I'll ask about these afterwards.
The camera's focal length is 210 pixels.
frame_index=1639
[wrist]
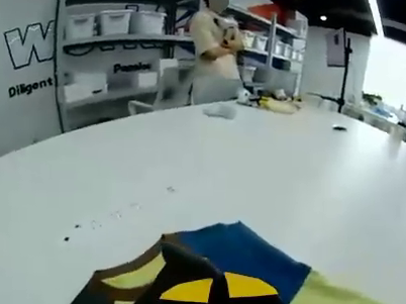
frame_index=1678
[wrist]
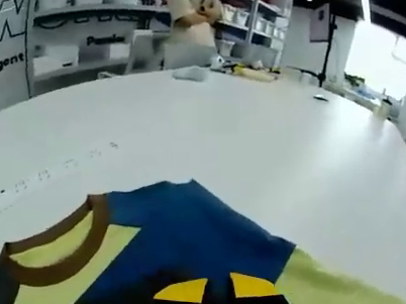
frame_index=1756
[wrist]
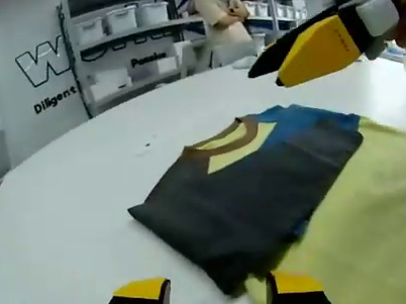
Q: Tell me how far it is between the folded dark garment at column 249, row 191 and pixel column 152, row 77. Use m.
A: 2.1 meters.
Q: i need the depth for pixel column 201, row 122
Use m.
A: 0.4 meters.
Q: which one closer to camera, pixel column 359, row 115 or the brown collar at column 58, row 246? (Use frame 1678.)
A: The brown collar at column 58, row 246.
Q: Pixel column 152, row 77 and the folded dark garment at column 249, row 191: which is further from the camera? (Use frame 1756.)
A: Pixel column 152, row 77.
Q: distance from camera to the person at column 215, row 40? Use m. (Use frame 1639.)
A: 1.4 meters.
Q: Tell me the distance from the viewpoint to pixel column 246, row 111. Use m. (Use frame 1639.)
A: 1.1 meters.
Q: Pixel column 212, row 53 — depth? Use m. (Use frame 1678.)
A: 1.3 meters.
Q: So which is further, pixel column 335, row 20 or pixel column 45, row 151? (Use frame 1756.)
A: Pixel column 45, row 151.
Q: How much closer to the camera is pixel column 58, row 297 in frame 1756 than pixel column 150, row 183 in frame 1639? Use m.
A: 0.3 meters.
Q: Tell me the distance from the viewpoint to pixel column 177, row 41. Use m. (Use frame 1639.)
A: 2.6 meters.
